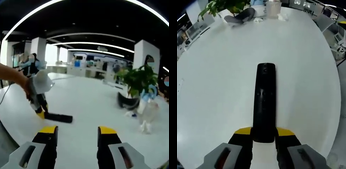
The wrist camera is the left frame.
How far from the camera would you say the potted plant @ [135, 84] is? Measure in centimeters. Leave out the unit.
41.7
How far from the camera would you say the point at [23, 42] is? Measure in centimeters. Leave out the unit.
119.7
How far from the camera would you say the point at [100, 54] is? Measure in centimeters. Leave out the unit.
508.0
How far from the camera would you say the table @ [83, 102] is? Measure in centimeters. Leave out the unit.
45.9
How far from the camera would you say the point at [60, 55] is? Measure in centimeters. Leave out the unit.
528.6
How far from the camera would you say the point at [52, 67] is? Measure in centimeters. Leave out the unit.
277.3
